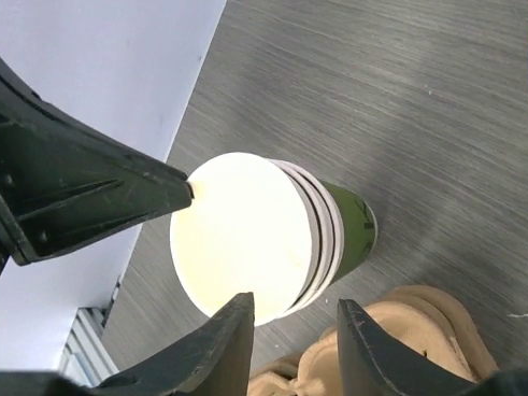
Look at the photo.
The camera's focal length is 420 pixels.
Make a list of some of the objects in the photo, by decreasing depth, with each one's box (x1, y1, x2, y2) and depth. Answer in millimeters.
green paper cup: [322, 182, 377, 283]; 279 mm
green paper cup: [170, 153, 322, 326]; 211 mm
green paper cup: [272, 160, 336, 315]; 209 mm

